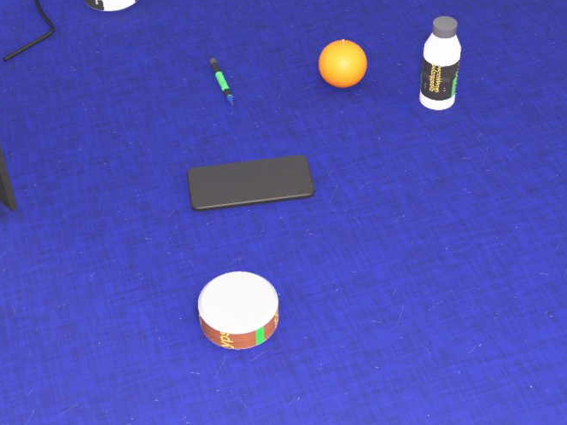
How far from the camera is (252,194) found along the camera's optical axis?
126.3cm

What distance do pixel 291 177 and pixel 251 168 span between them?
52 mm

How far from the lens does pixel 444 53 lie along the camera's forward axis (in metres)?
1.316

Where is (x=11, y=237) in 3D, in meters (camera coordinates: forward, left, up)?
(1.232, 0.318, -0.029)

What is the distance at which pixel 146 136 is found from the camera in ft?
4.439

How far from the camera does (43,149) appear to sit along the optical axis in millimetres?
1339

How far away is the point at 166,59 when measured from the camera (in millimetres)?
1466

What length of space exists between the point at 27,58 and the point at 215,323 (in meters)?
0.581

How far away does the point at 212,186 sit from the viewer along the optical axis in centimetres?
127.4

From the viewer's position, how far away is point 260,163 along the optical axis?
1.300 metres

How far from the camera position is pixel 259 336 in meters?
1.101

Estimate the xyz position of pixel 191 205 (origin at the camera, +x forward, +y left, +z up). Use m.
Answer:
(1.253, 0.109, 0.009)

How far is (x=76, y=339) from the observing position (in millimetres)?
1125

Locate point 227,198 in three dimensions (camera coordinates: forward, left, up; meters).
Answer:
(1.259, 0.067, 0.017)
